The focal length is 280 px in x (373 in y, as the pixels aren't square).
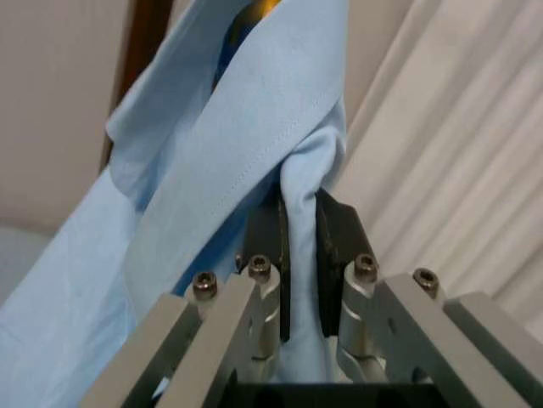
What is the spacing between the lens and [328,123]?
0.393 feet
